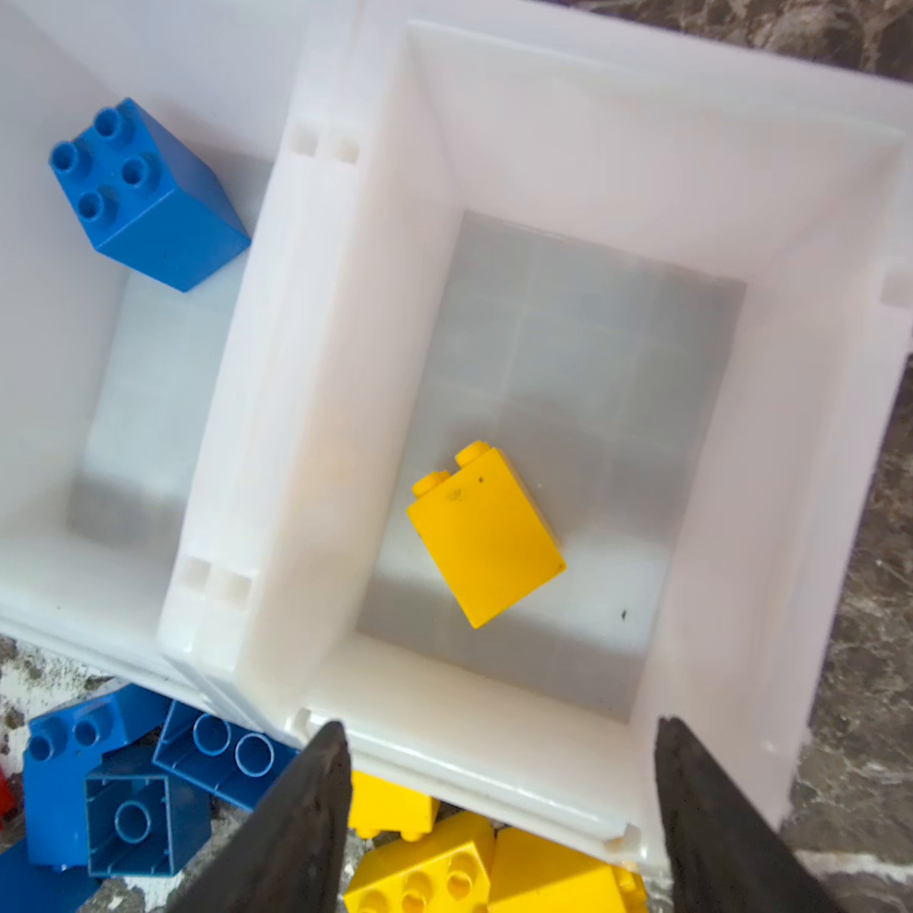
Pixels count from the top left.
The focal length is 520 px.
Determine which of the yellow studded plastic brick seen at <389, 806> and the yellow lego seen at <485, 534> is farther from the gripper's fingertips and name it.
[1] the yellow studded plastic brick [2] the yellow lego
1
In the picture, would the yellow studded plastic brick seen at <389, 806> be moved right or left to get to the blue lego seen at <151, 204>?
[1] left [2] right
1
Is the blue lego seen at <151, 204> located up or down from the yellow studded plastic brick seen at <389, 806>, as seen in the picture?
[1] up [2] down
1
